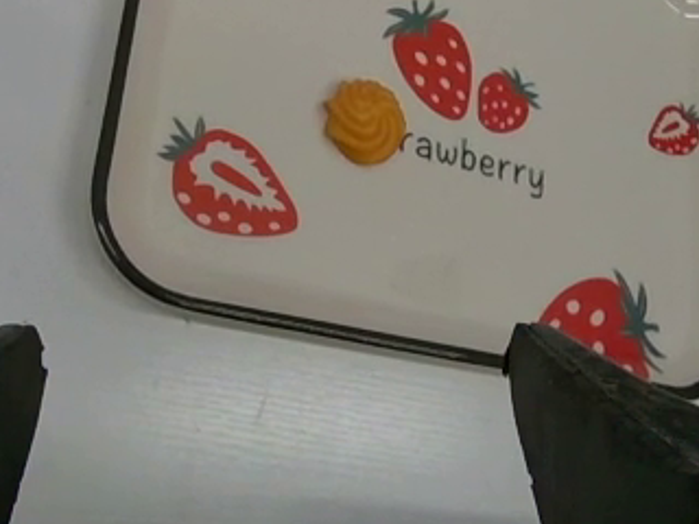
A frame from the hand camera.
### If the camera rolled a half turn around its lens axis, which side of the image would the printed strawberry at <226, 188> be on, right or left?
right

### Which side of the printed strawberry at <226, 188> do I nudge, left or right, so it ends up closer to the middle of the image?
left

